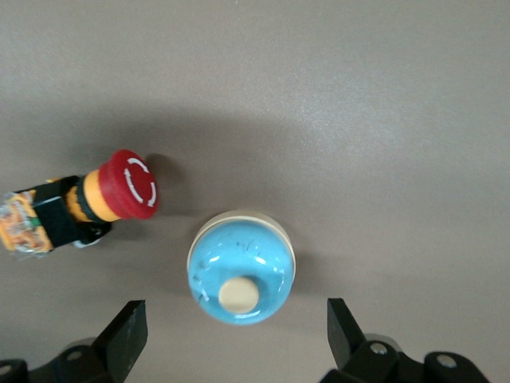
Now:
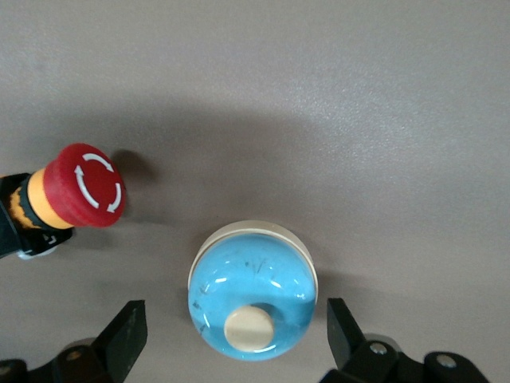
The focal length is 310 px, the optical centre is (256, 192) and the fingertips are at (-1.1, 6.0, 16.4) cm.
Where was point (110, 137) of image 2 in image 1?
[143, 143]
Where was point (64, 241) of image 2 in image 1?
[107, 233]
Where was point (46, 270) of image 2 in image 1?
[87, 259]
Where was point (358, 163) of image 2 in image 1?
[352, 162]
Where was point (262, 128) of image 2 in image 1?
[272, 133]
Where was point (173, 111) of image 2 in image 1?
[197, 120]
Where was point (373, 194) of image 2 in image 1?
[365, 186]
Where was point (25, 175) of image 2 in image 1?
[74, 177]
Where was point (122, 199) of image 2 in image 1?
[156, 196]
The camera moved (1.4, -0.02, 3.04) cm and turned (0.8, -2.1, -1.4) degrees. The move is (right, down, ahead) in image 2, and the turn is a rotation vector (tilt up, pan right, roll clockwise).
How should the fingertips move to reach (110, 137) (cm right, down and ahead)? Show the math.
Match in image 1: (143, 143)
Lens distortion: small
With the camera's turn undone = (143, 143) rotated by (-0.8, 2.1, 1.4) degrees = (157, 145)
Disparity in x = 157 − 110 = 47 px
Pixels from centre = 157 − 256 = -99 px
Depth = (focal length × move right − pixels from centre × move ahead) / disparity = (310 × 1.4 − (-99) × 3.04) / 47 = (434 − (-300.96)) / 47 = 734.96 / 47 = 15.6 cm
Right of the camera = (x − centre x) × depth / focal length = (110 − 256) × 15.6 / 310 = -7.3 cm
Down from the camera = (y − centre y) × depth / focal length = (137 − 192) × 15.6 / 310 = -2.8 cm
From the fingertips = (right, down, depth) − fingertips = (-7.3, -2.8, 15.6) − (-1.1, 6.0, 16.4) = (-6.2, -8.8, -0.8) cm
Is that point where the fingertips would close? no
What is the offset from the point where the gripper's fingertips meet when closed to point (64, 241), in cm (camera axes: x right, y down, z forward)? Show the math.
Match in image 1: (107, 233)
Lens distortion: small
With the camera's turn undone = (107, 233) rotated by (-0.8, 2.1, 1.4) degrees = (120, 233)
Disparity in x = 120 − 64 = 56 px
Pixels from centre = 120 − 256 = -136 px
Depth = (focal length × move right − pixels from centre × move ahead) / disparity = (310 × 1.4 − (-136) × 3.04) / 56 = (434 − (-413.44)) / 56 = 847.44 / 56 = 15.1 cm
Right of the camera = (x − centre x) × depth / focal length = (64 − 256) × 15.1 / 310 = -9.4 cm
Down from the camera = (y − centre y) × depth / focal length = (241 − 192) × 15.1 / 310 = 2.4 cm
From the fingertips = (right, down, depth) − fingertips = (-9.4, 2.4, 15.1) − (-1.1, 6.0, 16.4) = (-8.3, -3.6, -1.3) cm
Is that point where the fingertips would close? no
